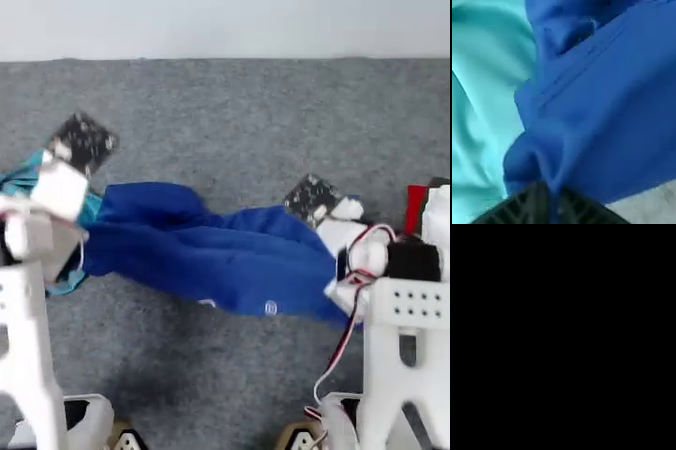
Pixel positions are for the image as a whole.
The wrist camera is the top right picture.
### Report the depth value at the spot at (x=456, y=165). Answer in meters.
0.258 meters.

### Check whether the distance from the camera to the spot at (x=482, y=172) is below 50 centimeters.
Yes.

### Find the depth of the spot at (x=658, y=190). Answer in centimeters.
26.1 centimeters.

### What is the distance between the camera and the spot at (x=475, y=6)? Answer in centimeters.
26.5 centimeters.

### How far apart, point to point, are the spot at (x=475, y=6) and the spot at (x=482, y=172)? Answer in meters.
0.095 meters.

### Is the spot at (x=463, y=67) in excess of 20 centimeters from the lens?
Yes.

